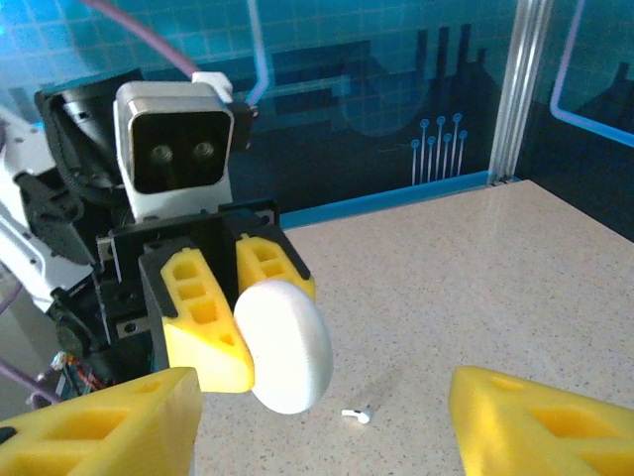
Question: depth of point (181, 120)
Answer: 0.153 metres

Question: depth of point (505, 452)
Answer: 0.067 metres

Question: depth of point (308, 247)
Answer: 0.688 metres

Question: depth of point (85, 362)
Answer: 0.422 metres

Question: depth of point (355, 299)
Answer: 0.571 metres

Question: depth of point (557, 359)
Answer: 0.460 metres

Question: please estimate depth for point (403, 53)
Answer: 0.699 metres

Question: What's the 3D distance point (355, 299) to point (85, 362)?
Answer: 0.347 metres

